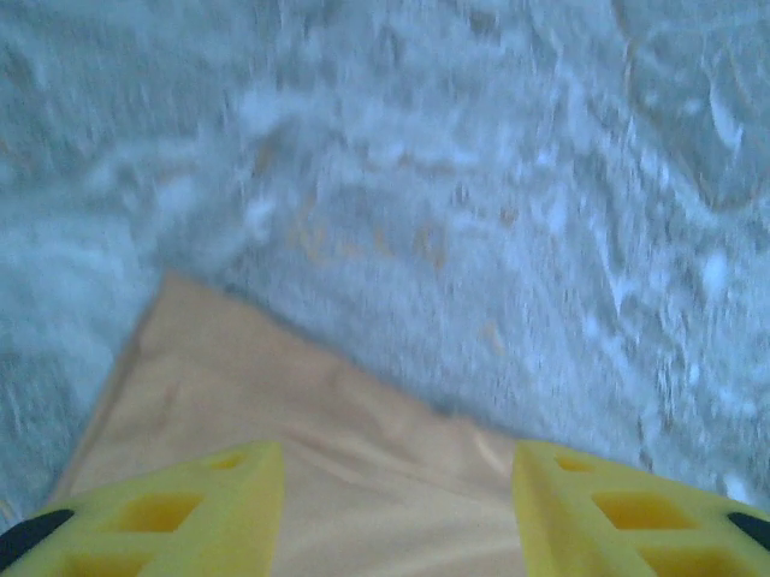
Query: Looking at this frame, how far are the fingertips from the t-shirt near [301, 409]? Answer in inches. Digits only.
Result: 2.9
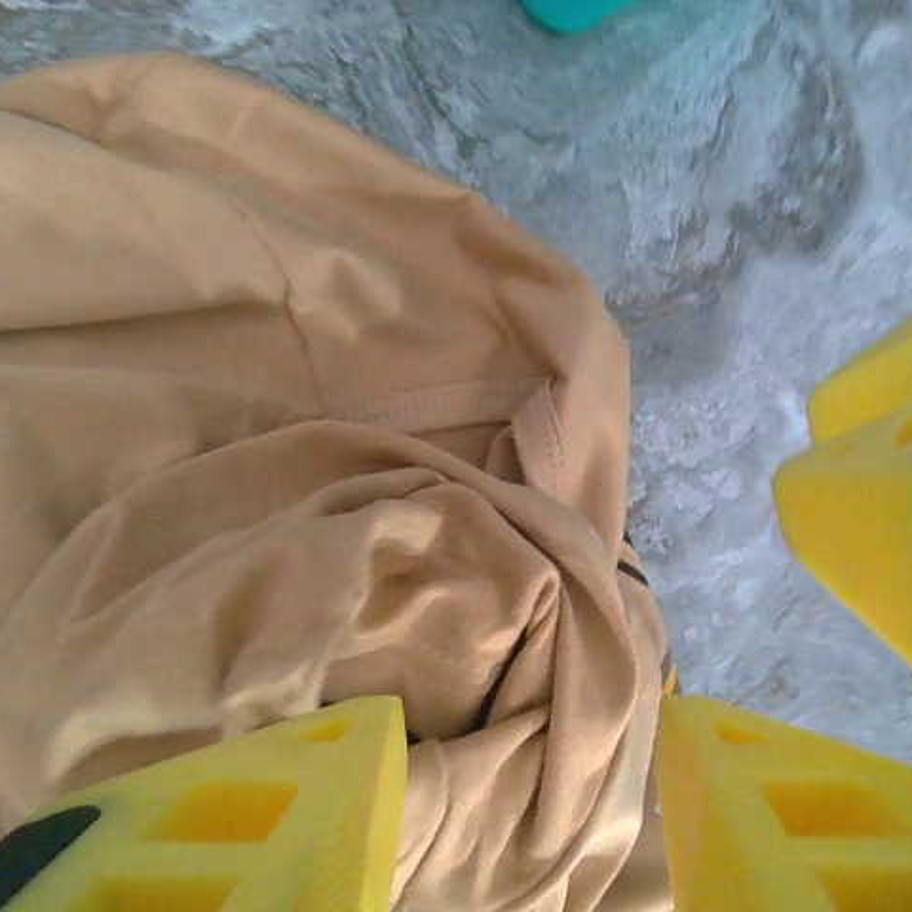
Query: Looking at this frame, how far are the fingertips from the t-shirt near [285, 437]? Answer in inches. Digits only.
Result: 4.0
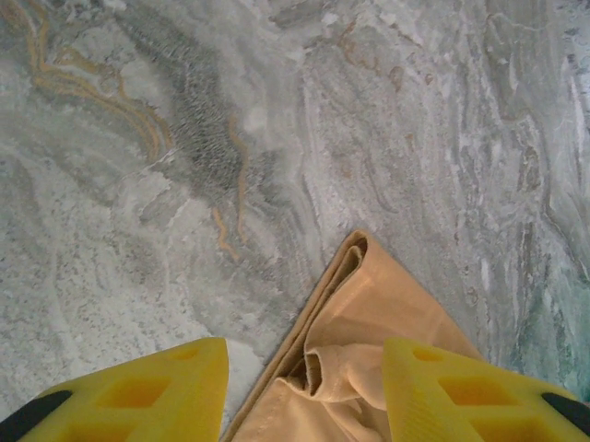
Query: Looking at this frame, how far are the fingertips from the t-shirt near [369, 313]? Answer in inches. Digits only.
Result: 5.7
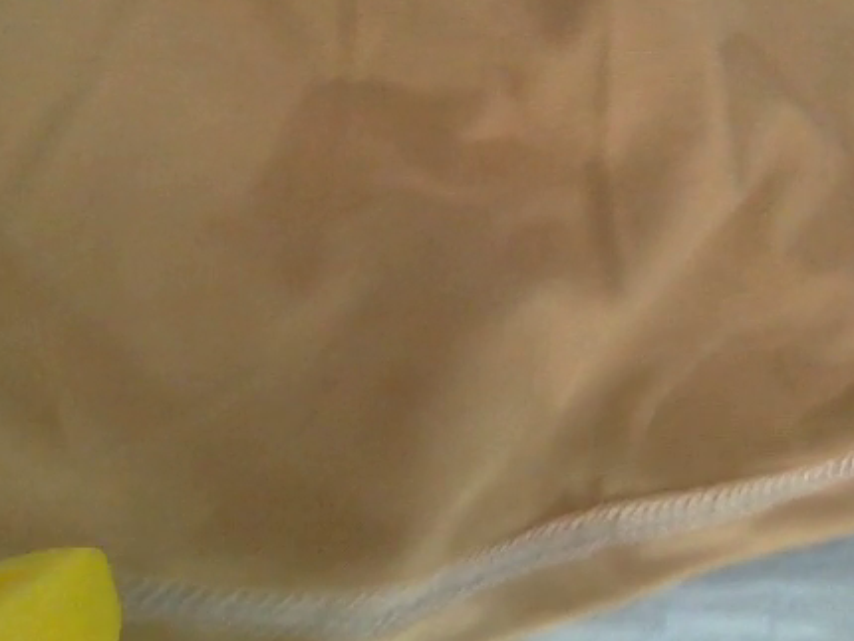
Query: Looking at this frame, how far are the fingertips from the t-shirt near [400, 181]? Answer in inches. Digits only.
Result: 2.9
